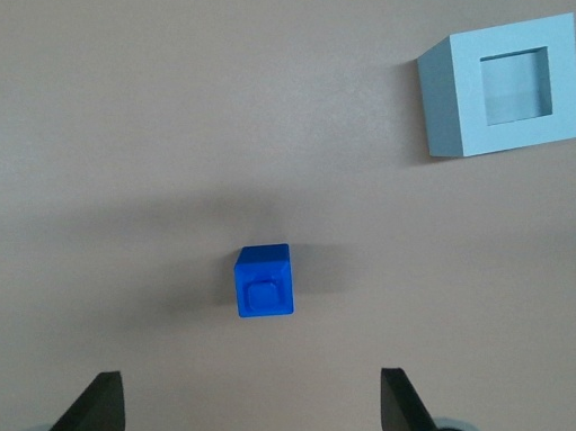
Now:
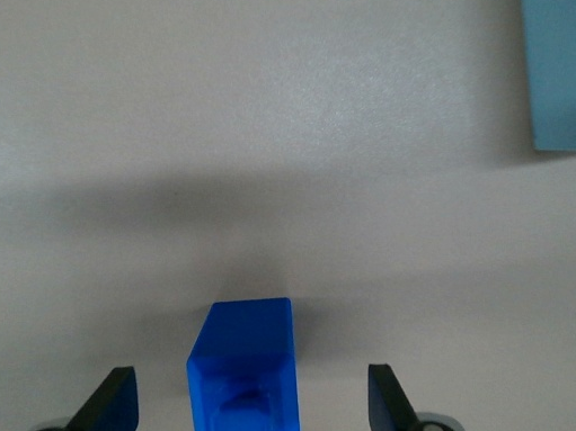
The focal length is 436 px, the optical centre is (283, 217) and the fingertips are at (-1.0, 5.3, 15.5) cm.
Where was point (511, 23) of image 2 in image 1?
[414, 84]
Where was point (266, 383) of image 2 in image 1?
[275, 275]
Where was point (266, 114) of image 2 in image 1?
[274, 135]
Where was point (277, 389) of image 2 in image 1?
[281, 280]
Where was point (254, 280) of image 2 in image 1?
[266, 233]
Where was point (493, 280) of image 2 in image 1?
[412, 232]
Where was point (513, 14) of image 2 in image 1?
[415, 79]
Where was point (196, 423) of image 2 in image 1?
[239, 297]
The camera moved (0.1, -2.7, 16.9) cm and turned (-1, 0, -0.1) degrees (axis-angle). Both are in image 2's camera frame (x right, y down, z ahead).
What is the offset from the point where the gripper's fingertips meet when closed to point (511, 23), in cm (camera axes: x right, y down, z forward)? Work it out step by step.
Match in image 1: (414, 84)
Lens distortion: small
With the camera's turn undone = (414, 84) rotated by (1, 0, 0.1) degrees = (415, 76)
Parallax in x = 415 - 511 = -96 px
Pixels from centre = 415 - 283 = 132 px
Depth = (focal length * move right - pixels from centre * move ahead) / parallax = (436 * 0.1 - 132 * 16.9) / (-96) = (43.6 - 2230.8) / (-96) = -2187.2 / (-96) = 22.8 cm
Right of the camera: about 12.1 cm
Down from the camera: about -10.4 cm
Offset = (right, down, depth) - fingertips = (12.1, -10.4, 22.8) - (-1.0, 5.3, 15.5) = (13.1, -15.7, 7.3) cm
Between the fingers? no
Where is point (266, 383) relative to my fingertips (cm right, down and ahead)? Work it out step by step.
Match in image 1: (275, 275)
Lens distortion: small
With the camera's turn undone = (275, 275) rotated by (1, 0, 0.1) degrees = (275, 267)
Parallax in y = 267 - 383 = -116 px
Pixels from centre = 267 - 217 = 50 px
Depth = (focal length * move down - pixels from centre * move ahead) / parallax = (436 * (-2.7) - 50 * 16.9) / (-116) = (-1177.2 - 845) / (-116) = -2022.2 / (-116) = 17.4 cm
Right of the camera = (x - centre x) * depth / focal length = (266 - 283) * 17.4 / 436 = -0.7 cm
Down from the camera = (y - centre y) * depth / focal length = (383 - 217) * 17.4 / 436 = 6.6 cm
Offset = (right, down, depth) - fingertips = (-0.7, 6.6, 17.4) - (-1.0, 5.3, 15.5) = (0.3, 1.3, 1.9) cm
Between the fingers? no
